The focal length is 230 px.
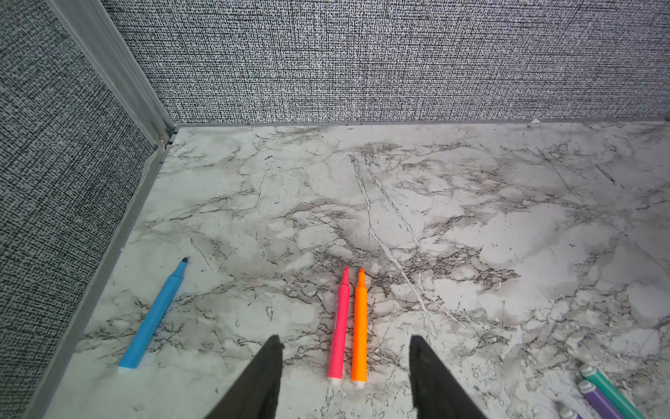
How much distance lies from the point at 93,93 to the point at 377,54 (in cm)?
47.3

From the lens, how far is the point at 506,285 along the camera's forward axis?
31.9 centimetres

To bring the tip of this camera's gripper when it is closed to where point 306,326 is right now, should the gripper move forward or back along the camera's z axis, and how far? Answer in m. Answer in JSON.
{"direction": "forward", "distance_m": 0.185}

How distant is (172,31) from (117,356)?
0.450 metres

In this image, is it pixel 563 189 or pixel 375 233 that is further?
pixel 563 189

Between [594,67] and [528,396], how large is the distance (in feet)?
2.015

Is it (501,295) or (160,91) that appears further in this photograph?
(160,91)

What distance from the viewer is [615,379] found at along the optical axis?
26.6 centimetres

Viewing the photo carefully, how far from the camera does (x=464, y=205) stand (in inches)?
15.26

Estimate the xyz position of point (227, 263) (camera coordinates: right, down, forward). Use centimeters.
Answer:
(-15.6, 6.3, 31.7)

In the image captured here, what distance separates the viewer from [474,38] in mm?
434

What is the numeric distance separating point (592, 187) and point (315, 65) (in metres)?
0.548

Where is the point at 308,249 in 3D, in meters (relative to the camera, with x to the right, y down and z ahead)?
(-0.048, 0.048, 0.334)

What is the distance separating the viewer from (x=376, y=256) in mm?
332

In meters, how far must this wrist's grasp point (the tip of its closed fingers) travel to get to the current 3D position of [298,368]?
0.202

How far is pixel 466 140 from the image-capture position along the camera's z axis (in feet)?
1.562

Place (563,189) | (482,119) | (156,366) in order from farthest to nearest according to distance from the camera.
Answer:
1. (482,119)
2. (563,189)
3. (156,366)

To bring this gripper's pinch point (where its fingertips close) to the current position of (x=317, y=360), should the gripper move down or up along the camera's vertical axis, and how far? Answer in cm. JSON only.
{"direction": "down", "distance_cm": 10.4}

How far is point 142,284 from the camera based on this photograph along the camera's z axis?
29.9 cm

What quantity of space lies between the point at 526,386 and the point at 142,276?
47.7 cm

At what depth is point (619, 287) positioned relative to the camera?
32.4cm

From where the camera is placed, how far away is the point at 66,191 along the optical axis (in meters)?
0.324

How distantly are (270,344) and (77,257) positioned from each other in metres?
0.430

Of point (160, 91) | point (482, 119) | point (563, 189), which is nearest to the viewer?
point (563, 189)

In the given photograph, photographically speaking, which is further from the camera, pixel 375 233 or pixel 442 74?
pixel 442 74

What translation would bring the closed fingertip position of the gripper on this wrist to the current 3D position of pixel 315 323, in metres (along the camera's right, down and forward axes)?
(-0.033, 0.074, 0.188)

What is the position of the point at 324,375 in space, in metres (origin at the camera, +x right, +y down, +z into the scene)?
(-0.020, 0.166, 0.256)
